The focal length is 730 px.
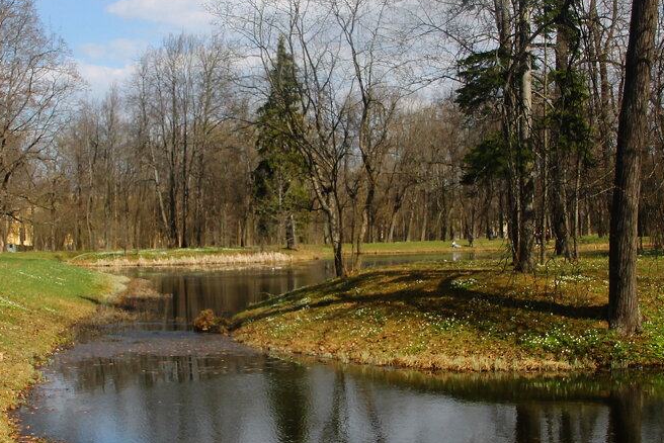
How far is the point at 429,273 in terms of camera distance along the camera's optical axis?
21.8 meters

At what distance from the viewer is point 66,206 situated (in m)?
63.0

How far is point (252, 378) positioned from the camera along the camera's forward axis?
15828mm

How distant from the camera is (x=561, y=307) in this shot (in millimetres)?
17254

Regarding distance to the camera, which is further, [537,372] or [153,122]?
[153,122]

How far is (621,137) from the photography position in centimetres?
1399

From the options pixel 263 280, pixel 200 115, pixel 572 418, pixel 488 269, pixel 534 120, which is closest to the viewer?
pixel 572 418

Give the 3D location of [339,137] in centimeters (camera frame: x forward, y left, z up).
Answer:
(2932, -24, 337)

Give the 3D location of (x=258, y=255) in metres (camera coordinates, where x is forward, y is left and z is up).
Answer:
(55.54, 5.69, -2.59)

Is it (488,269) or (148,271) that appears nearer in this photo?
(488,269)

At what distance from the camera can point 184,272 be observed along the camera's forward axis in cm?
4934

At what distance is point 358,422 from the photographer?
40.2 ft

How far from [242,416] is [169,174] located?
60.2 metres

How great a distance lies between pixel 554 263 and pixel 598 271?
1.13m

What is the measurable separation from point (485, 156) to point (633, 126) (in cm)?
682

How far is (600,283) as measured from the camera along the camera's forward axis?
18308 millimetres

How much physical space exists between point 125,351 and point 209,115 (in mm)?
48140

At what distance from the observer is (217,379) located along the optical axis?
15828 millimetres

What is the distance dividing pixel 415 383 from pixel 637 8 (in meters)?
7.97

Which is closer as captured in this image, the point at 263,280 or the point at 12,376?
the point at 12,376

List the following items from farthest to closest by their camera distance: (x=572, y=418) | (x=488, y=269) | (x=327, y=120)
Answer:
(x=327, y=120)
(x=488, y=269)
(x=572, y=418)

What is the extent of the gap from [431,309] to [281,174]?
134 feet

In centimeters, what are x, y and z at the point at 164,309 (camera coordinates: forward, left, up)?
(2875, 674, -356)
